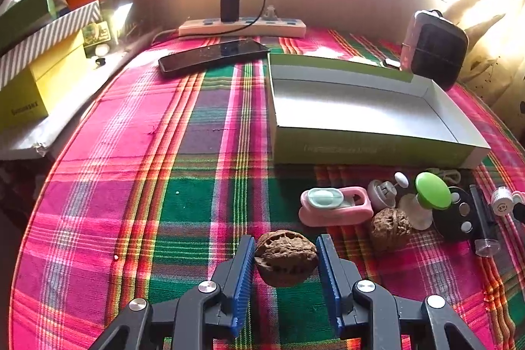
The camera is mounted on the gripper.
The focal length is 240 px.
If you index the photo as a matrix with rows counted from the top, does the green knob sit in a later row than the walnut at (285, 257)? -> no
Is the pink clip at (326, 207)'s pixel column index in the image lower than the green knob's? -> yes
If the wrist turned the camera away from the green knob, would it be turning left or right? -> left
To crop the walnut out of the photo while keeping the green knob, which edge should you trim from: bottom or top? -> bottom
